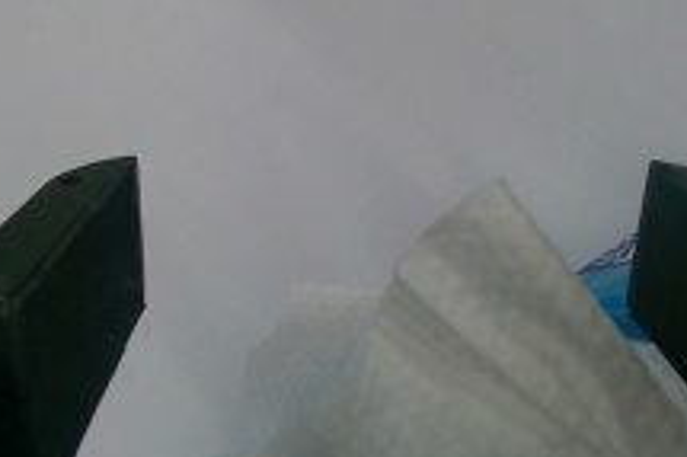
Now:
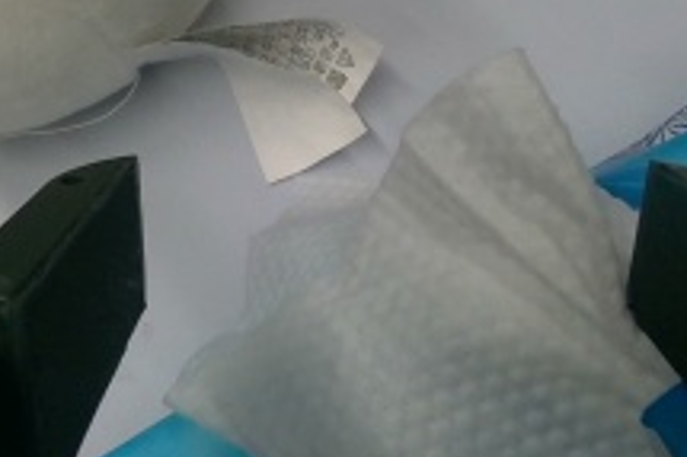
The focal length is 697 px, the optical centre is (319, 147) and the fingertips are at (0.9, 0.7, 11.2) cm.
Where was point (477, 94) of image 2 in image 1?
[468, 226]
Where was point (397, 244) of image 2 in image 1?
[397, 371]
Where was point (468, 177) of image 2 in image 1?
[463, 308]
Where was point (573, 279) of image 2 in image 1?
[577, 412]
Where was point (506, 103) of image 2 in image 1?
[497, 234]
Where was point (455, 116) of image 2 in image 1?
[447, 248]
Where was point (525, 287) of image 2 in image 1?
[527, 421]
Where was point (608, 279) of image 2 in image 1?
[611, 411]
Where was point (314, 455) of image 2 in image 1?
out of view
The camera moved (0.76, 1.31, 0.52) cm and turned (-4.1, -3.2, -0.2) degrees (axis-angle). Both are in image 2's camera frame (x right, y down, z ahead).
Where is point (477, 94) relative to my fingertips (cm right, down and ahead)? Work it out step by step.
In image 1: (468, 226)
Lens distortion: small
Corrected for the turn = (468, 226) rotated by (4.1, 3.2, 0.2) degrees = (508, 177)
Parallax in y = 177 - 94 = 83 px
Pixels from centre = 177 - 147 = 30 px
Depth = (focal length × move down - pixels from centre × move ahead) / parallax = (697 × 1.31 - 30 × 0.52) / 83 = (913.07 - 15.6) / 83 = 897.47 / 83 = 10.8 cm
Right of the camera = (x - centre x) × depth / focal length = (477 - 319) × 10.8 / 697 = 2.4 cm
Down from the camera = (y - centre y) × depth / focal length = (94 - 147) × 10.8 / 697 = -0.8 cm
Offset = (right, down, depth) - fingertips = (2.4, -0.8, 10.8) - (0.9, 0.7, 11.2) = (1.5, -1.5, -0.4) cm
Between the fingers? maybe
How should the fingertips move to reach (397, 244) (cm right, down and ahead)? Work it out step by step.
In image 1: (397, 371)
Lens distortion: small
Corrected for the turn = (397, 371) rotated by (4.1, 3.2, 0.2) degrees = (434, 319)
Parallax in y = 319 - 244 = 75 px
Pixels from centre = 319 - 147 = 172 px
Depth = (focal length × move down - pixels from centre × move ahead) / parallax = (697 × 1.31 - 172 × 0.52) / 75 = (913.07 - 89.44) / 75 = 823.63 / 75 = 11.0 cm
Right of the camera = (x - centre x) × depth / focal length = (397 - 319) × 11.0 / 697 = 1.2 cm
Down from the camera = (y - centre y) × depth / focal length = (244 - 147) × 11.0 / 697 = 1.5 cm
Offset = (right, down, depth) - fingertips = (1.2, 1.5, 11.0) - (0.9, 0.7, 11.2) = (0.3, 0.8, -0.2) cm
Between the fingers? yes
